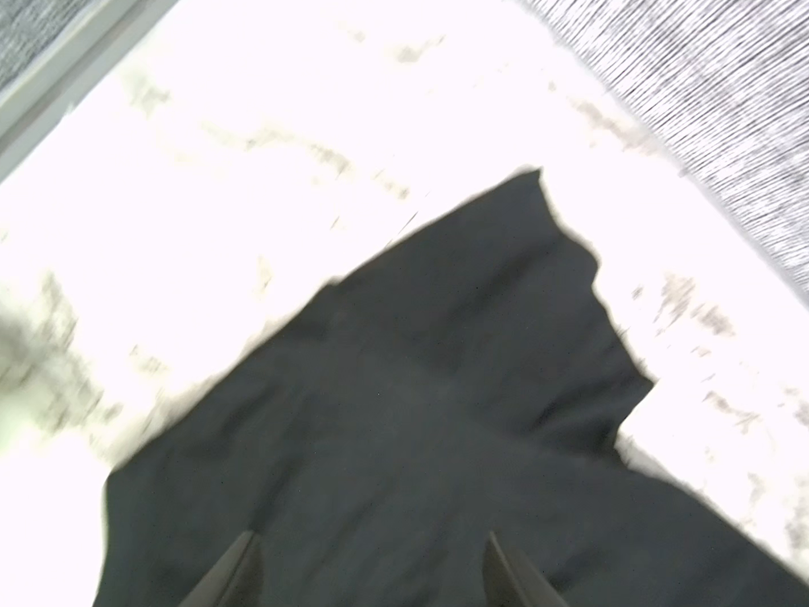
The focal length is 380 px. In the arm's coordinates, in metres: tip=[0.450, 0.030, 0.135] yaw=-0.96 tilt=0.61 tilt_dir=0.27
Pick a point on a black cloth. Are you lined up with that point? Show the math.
Black cloth: pixel (415, 424)
Spot straight below the gripper: (316, 449)
Gap right in the image ≈ 0.060 m
Gap up in the image ≈ 0.012 m
Image right, in the arm's axes = (cos(yaw), sin(yaw)) = (cos(-0.96), sin(-0.96)) = (0.574, -0.819)
Image up, in the arm's axes = (-sin(yaw), cos(yaw)) = (0.819, 0.574)
Move = gap right × image right + gap up × image up = 0.060 × (0.574, -0.819) + 0.012 × (0.819, 0.574) = (0.044, -0.042) m
Target = tip + move = (0.450, 0.030) + (0.044, -0.042) = (0.494, -0.012) m
Distance to move = √(0.044² + (-0.042)²) = 0.061 m
Lined up (within 0.02 m)? 0.061 ≥ 0.02, so no
